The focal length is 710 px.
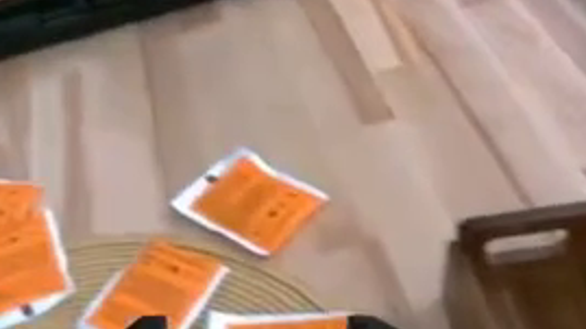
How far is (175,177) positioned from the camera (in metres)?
0.49

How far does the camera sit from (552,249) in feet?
1.25

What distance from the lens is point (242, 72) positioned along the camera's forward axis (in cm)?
56.6

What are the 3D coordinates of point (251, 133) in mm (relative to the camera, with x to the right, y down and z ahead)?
(-31, -21, 514)

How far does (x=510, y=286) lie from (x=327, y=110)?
192mm

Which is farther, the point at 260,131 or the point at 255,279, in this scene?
the point at 260,131

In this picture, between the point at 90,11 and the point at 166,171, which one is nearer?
the point at 166,171

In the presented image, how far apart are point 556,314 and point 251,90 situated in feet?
0.90

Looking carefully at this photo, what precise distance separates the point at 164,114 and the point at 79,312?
181 millimetres

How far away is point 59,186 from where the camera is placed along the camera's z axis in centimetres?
49.9

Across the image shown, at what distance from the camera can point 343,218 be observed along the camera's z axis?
17.78 inches

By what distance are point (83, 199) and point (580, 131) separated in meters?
0.33

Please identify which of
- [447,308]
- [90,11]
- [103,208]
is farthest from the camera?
[90,11]

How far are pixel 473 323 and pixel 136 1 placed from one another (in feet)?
1.37

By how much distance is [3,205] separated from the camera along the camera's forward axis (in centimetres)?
48.7

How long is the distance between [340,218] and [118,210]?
0.15 metres

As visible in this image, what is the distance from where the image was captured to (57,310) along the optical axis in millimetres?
420

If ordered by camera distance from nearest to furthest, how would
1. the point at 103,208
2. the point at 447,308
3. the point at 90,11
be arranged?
the point at 447,308 → the point at 103,208 → the point at 90,11

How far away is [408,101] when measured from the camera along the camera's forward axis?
1.706 ft

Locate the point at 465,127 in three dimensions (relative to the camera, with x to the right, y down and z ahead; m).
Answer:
(0.113, -0.024, 0.497)

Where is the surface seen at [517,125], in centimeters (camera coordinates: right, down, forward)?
(14.6, -2.4, 49.3)

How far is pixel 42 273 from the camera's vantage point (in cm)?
43.8

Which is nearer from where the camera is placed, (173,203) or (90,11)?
(173,203)
